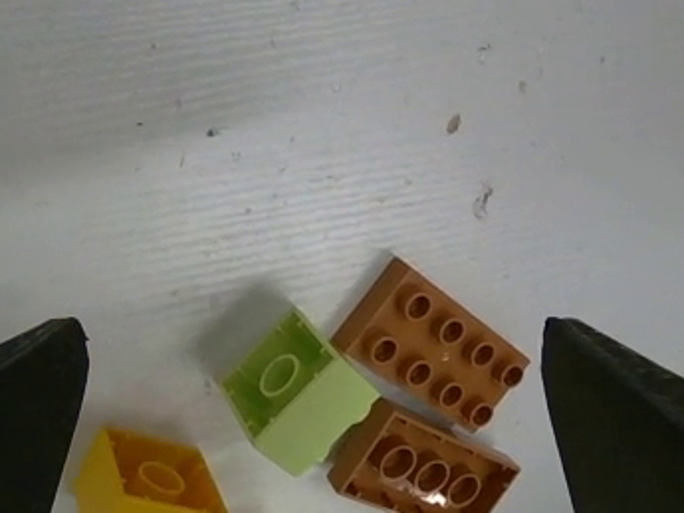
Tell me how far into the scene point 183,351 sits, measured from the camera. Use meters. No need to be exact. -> 0.21
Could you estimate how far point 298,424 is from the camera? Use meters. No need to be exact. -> 0.20
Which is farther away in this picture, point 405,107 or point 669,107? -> point 669,107
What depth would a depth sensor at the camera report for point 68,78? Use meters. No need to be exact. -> 0.17
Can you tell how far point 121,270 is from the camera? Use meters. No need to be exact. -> 0.20
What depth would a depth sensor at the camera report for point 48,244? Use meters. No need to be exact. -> 0.19
